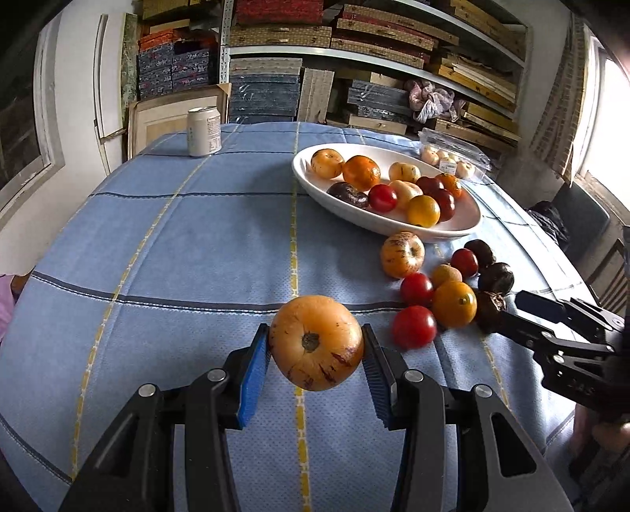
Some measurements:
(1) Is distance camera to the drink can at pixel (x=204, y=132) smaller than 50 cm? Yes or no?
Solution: Yes
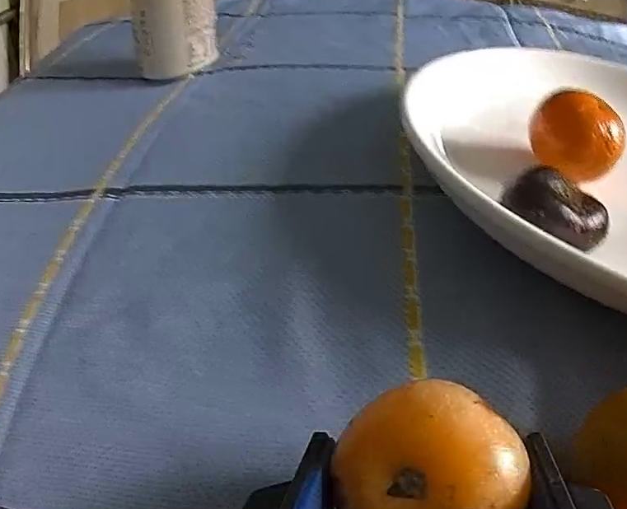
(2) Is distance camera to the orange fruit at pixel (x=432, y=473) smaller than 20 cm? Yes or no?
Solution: Yes
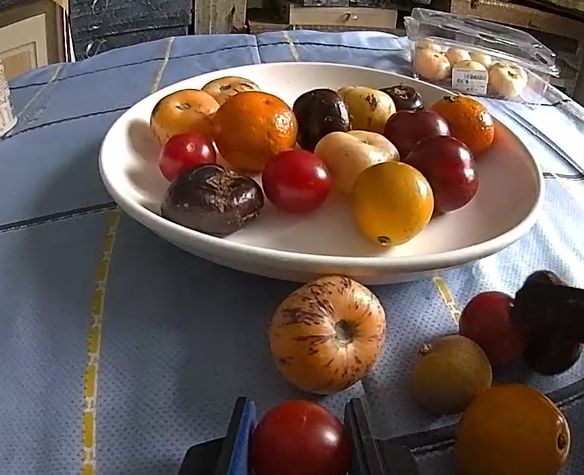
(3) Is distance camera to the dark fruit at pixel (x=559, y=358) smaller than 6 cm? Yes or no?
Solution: No
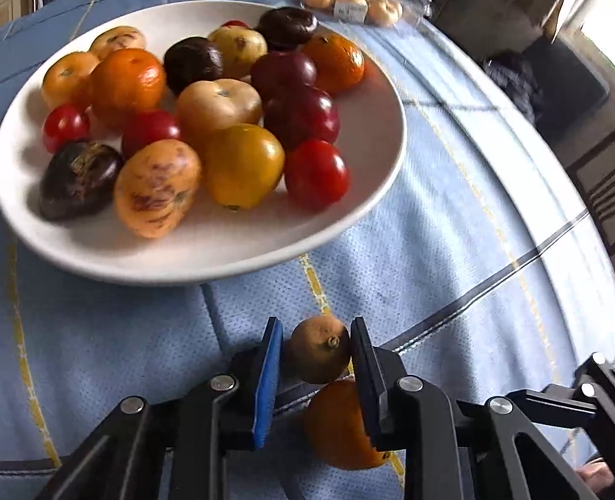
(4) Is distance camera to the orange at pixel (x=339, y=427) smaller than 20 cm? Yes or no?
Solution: Yes
